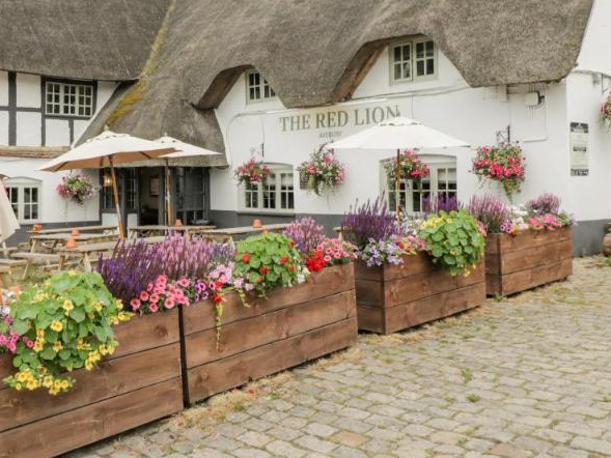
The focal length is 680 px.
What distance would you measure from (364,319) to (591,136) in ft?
22.3

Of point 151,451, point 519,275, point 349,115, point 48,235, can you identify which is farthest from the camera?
point 349,115

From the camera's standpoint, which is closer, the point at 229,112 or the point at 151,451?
the point at 151,451

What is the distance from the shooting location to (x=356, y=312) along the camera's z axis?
6.34m

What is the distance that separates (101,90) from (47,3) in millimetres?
2444

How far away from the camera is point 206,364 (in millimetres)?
4689

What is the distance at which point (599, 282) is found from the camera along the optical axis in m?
9.58

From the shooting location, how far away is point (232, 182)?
1529 centimetres

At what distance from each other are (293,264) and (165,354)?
4.16 ft

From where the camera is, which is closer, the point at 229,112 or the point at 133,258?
the point at 133,258

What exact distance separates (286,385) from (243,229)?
6.08 meters

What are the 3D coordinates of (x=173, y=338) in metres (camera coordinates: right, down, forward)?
(-0.86, 0.71, 4.40)

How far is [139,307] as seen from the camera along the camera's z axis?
4217mm

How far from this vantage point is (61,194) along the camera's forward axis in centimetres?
1484

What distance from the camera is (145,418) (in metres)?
4.23

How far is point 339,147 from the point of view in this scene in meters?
9.43

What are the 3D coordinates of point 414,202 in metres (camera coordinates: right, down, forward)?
(1.97, -0.52, 13.09)

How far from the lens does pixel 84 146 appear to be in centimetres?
981

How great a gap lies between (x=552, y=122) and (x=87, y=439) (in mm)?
9239

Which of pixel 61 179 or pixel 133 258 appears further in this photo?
pixel 61 179

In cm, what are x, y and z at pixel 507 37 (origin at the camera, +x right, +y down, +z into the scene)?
(301, -292, 1059)

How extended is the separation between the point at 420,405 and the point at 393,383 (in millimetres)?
456

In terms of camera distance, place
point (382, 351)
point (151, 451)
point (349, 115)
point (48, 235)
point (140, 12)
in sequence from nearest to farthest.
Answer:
point (151, 451), point (382, 351), point (48, 235), point (349, 115), point (140, 12)
